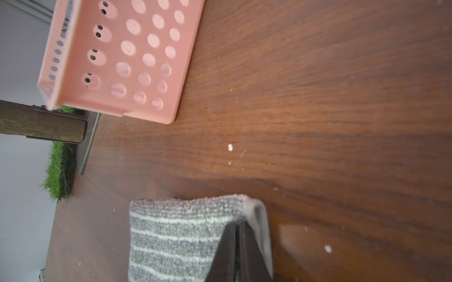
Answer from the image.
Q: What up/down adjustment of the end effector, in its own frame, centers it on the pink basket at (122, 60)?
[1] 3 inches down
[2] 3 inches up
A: 2
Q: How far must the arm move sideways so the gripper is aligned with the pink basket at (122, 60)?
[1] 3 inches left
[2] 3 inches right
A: 1
